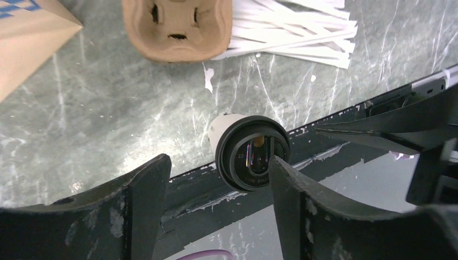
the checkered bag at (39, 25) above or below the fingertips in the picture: Above
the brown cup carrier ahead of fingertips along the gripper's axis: 17.7 centimeters
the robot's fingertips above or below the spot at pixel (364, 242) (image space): Above
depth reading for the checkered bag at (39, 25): 21.3 centimeters
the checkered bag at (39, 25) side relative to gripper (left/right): Left
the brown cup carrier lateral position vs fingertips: Left by 5.2 centimeters
